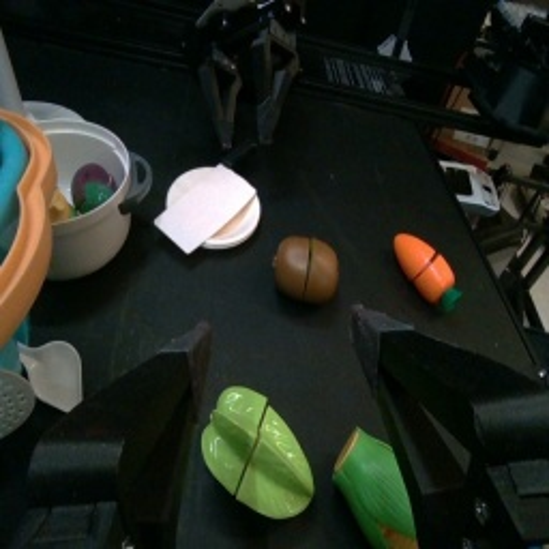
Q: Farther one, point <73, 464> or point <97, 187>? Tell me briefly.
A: Point <97, 187> is deeper.
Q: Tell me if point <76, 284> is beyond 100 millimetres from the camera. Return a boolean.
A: true
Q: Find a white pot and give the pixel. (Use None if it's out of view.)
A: <76, 196>
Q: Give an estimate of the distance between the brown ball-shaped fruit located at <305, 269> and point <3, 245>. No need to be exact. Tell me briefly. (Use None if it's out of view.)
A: Just about 228 millimetres.
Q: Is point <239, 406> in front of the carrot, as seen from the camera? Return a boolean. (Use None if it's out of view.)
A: true
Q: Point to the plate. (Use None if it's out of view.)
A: <187, 185>
